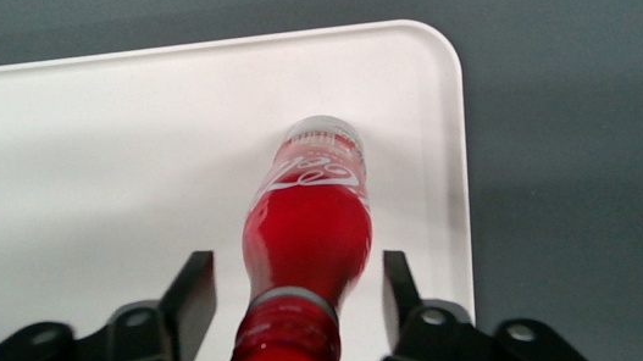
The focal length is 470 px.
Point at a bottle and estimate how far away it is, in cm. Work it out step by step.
Pixel: (306, 232)
Opposite edges: (244, 255), (363, 268)
Size in the image = √((363 - 244)² + (268 - 255)²) = 120 px
Physical size ≈ 4.2 cm
Depth = focal length · physical size / size in the image = 470 · 4.2 / 120 = 16.4 cm
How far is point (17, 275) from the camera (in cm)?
31.9
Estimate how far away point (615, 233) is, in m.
0.300
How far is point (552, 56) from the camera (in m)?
0.281
